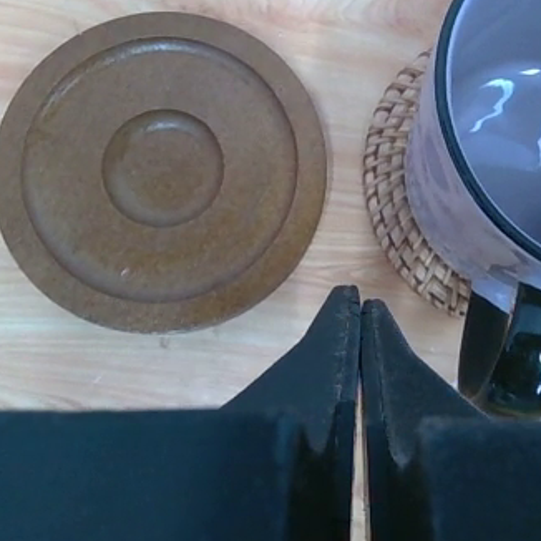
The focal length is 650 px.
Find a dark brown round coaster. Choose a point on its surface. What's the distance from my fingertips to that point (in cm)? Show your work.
Where the fingertips would meet: at (360, 310), depth ≈ 14.9 cm
Dark brown round coaster: at (160, 161), depth ≈ 21.9 cm
Ahead = object depth - fingertip depth = 21.9 - 14.9 = 7.0 cm
Right of the fingertips ≈ -6.8 cm
Down from the fingertips ≈ -4.1 cm
Distance = √(ahead² + right² + down²) = √(7.0² + (-6.8)² + (-4.1)²) = 10.6 cm
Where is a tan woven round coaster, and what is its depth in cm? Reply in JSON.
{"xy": [399, 236], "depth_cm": 22.2}
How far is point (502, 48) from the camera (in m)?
0.199
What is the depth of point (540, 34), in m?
0.192
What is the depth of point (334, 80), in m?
0.234
